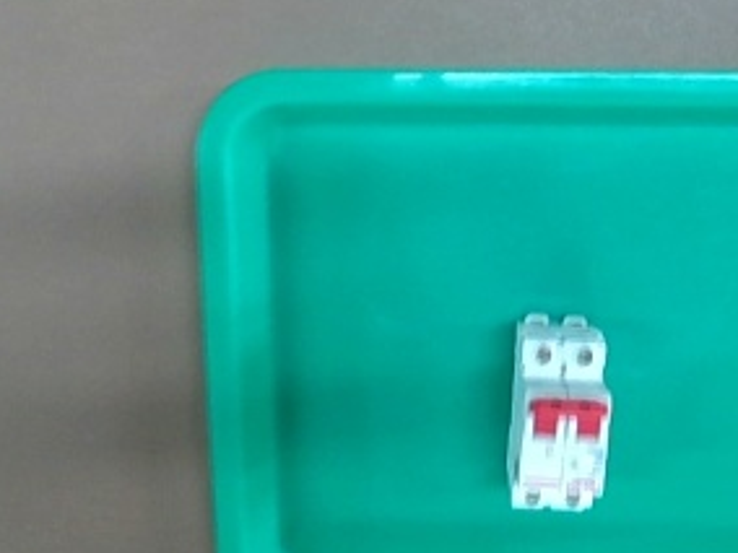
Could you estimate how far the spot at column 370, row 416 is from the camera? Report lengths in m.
~0.475 m
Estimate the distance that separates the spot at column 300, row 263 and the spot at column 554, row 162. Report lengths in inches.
~4.9 in
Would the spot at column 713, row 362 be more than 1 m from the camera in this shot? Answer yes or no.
No
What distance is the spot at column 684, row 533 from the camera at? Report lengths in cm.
~47.4 cm
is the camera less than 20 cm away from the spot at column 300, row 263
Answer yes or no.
No
